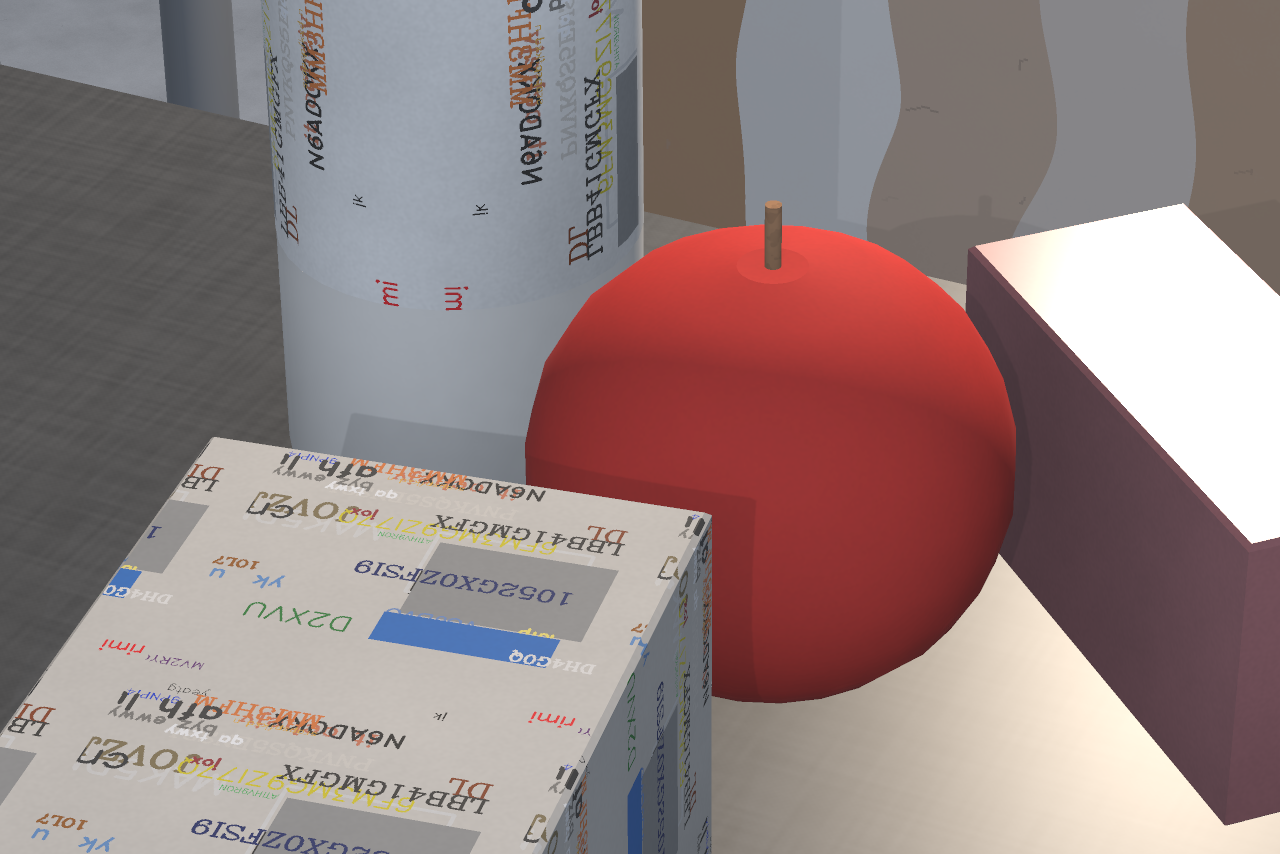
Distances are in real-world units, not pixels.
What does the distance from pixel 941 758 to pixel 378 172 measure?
12.5 cm

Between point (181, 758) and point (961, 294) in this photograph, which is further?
point (961, 294)

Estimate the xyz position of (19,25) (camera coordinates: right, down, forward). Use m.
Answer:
(-0.369, -0.239, 2.373)

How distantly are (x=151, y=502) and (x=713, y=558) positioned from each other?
12.6 cm

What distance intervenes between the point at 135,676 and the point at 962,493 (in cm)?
14.0

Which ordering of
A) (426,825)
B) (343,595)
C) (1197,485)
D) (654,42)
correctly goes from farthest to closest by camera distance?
(654,42) → (1197,485) → (343,595) → (426,825)

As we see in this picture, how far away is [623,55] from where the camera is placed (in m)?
0.62

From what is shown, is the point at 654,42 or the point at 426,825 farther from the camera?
the point at 654,42

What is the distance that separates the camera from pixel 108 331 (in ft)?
2.30

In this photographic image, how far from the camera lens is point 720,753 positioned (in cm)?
59.5

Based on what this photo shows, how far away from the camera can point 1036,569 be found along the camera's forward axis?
62.4cm

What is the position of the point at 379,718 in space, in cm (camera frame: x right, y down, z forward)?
(-3.1, 3.5, 48.2)

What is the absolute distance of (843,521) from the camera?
565mm

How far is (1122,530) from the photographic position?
1.938 feet

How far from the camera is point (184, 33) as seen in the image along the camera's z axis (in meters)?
1.54

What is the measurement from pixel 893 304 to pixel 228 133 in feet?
0.72

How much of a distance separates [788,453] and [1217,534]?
6.1 centimetres

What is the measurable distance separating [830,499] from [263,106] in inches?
68.74

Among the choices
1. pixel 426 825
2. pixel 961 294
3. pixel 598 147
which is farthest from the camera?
pixel 961 294

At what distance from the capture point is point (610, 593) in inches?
19.83

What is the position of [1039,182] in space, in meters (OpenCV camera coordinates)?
(0.097, -0.059, 0.968)

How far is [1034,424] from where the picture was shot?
0.61m

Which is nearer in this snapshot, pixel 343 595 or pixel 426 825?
pixel 426 825
